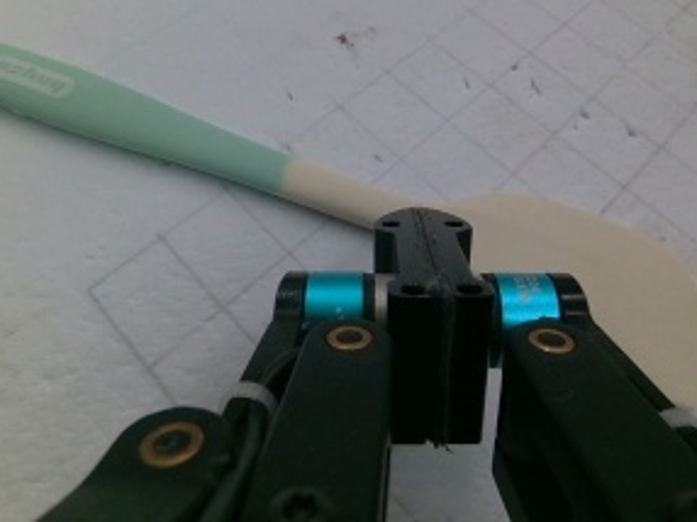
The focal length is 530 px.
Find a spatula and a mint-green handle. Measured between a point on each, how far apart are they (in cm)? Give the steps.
Spatula: at (534, 235), depth ~ 13.3 cm
Mint-green handle: at (62, 96), depth ~ 13.5 cm
Offset in the image plane ~ 12.5 cm
Depth offset = 13.5 - 13.3 = 0.2 cm
Total distance = sqrt(offset in the image plane**2 + depth offset**2) = sqrt(12.5**2 + 0.2**2) = 12.5 cm
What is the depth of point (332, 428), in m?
0.050
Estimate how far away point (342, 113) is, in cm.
14.7
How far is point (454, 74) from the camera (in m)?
0.157
